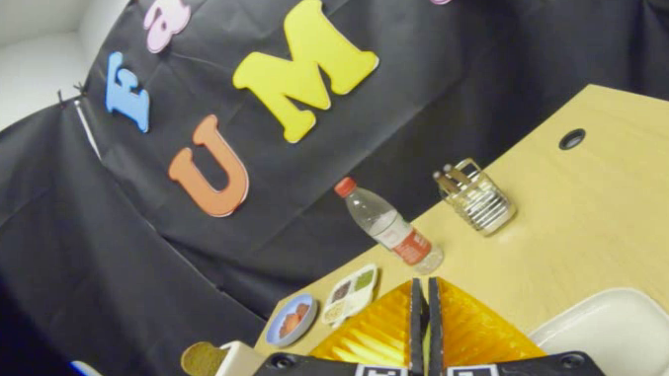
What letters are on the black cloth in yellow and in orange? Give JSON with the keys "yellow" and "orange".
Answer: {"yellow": "M", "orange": "U"}
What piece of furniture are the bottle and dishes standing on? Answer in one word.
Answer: Table
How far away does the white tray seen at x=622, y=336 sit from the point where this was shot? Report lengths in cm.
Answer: 15.7 centimetres
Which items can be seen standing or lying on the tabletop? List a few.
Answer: Plastic bottle, utensil holder, divided dish, round plate, white tray
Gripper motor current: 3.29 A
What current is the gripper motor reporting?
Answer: 3.29 A
